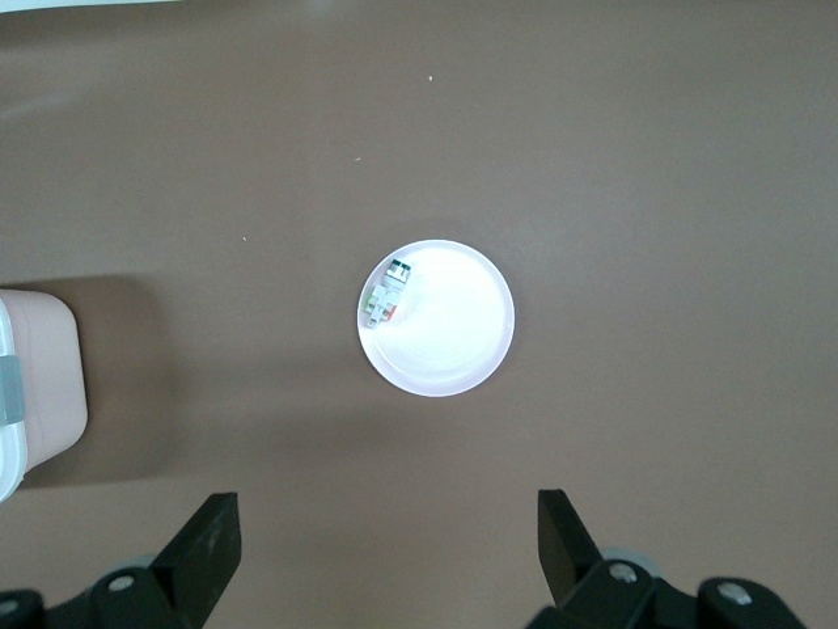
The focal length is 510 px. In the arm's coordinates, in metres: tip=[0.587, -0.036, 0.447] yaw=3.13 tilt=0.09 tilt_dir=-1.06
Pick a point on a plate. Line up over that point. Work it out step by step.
Plate: pixel (447, 340)
Spot straight below the gripper: (426, 352)
Offset right in the image ≈ 0.024 m
Offset up in the image ≈ 0.014 m
Image right, in the arm's axes = (cos(yaw), sin(yaw)) = (cos(3.13), sin(3.13)) = (-1.000, 0.012)
Image up, in the arm's axes = (-sin(yaw), cos(yaw)) = (-0.012, -1.000)
Move = offset right * image right + offset up * image up = 0.024 * (-1.000, 0.012) + 0.014 * (-0.012, -1.000) = (-0.024, -0.014) m
Goal = tip + move = (0.587, -0.036) + (-0.024, -0.014) = (0.563, -0.050) m
Length of the move = sqrt((-0.024)^2 + (-0.014)^2) = 0.028 m
Lined up already (within 0.02 m)? 0.028 >= 0.02, so no
